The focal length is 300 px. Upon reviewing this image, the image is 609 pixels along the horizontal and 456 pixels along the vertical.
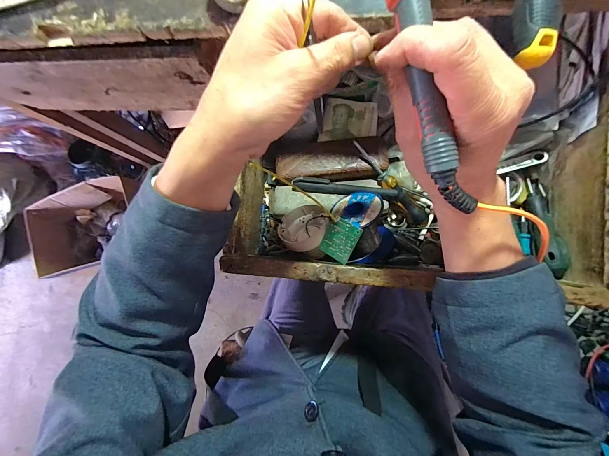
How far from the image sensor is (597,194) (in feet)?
0.975

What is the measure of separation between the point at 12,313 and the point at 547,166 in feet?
5.702

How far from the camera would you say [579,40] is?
0.305 meters

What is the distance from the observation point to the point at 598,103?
30.0cm

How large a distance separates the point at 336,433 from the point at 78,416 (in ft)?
0.803

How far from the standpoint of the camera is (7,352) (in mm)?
1230

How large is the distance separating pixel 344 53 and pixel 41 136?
126.9cm

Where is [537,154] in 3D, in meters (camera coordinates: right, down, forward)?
(0.279, -0.088, 0.362)

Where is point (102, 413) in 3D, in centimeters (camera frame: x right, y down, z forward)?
(-15.1, 13.9, 22.6)

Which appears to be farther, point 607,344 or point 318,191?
point 607,344

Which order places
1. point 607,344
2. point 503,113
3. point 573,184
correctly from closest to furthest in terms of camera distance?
point 503,113, point 573,184, point 607,344

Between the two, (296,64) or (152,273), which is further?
(152,273)

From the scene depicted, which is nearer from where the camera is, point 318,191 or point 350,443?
point 350,443

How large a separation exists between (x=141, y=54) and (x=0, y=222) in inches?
41.98

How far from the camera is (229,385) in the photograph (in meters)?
0.545

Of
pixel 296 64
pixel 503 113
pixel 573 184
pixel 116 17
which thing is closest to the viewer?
pixel 503 113

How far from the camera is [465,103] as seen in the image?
16.2 centimetres

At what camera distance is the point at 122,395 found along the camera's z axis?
0.243 metres

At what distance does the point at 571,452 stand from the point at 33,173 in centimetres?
149.5

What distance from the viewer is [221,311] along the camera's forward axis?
1.108m

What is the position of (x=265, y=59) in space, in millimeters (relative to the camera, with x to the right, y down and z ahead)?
(-23, -100, 179)

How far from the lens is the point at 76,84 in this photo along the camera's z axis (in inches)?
17.79

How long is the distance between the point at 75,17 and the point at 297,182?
0.283m
